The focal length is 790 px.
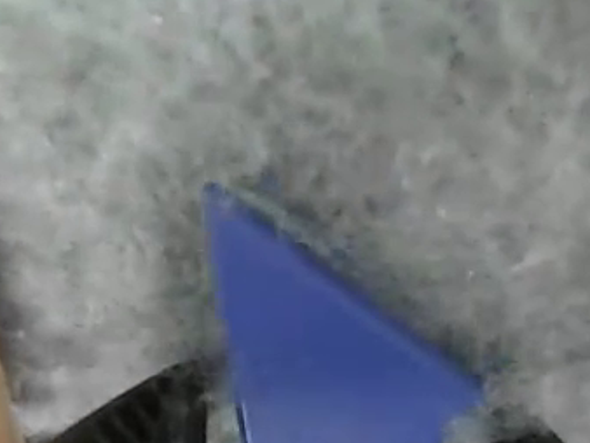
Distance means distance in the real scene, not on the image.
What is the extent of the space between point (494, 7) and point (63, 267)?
66mm

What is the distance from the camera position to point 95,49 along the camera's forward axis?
99mm

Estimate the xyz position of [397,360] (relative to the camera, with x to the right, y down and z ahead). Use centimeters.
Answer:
(1.4, 1.9, 10.9)

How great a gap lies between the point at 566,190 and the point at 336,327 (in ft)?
0.115

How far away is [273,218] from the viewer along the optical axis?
108mm

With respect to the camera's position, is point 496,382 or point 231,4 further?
point 496,382

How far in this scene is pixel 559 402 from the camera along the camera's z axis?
0.119 metres

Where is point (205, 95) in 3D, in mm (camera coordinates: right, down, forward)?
(-12, -16, 102)

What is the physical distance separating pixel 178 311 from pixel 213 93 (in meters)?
0.032

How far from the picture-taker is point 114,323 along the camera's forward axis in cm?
11.4

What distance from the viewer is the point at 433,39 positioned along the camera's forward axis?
100 millimetres

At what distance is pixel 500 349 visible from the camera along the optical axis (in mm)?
116

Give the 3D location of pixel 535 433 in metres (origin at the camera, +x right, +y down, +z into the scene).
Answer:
(0.035, 0.031, 0.120)

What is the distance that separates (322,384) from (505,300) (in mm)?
28

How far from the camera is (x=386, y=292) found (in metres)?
0.113

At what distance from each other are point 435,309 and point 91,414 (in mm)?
50

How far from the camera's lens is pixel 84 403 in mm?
119

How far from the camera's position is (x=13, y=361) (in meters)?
0.116
